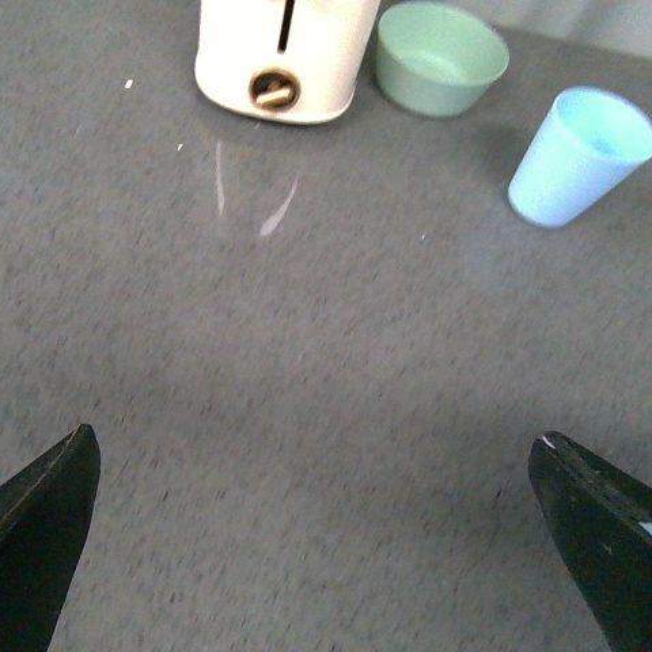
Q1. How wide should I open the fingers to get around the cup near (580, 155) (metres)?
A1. 0.07

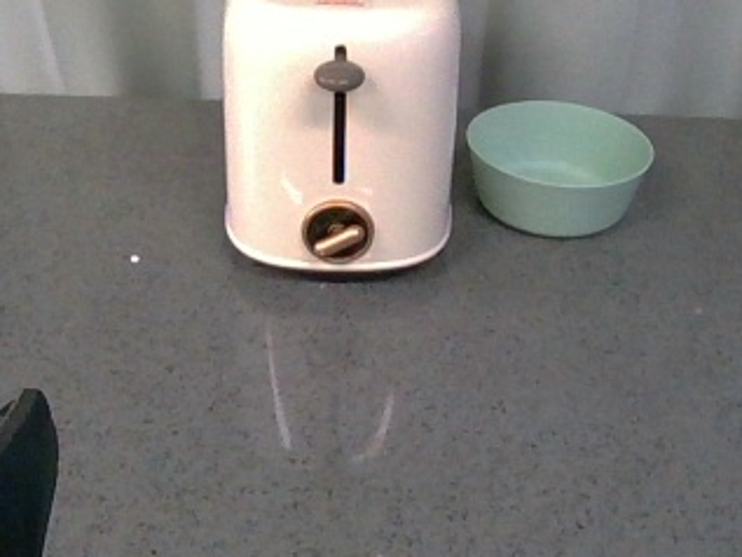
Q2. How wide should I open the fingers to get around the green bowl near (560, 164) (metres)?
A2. 0.12

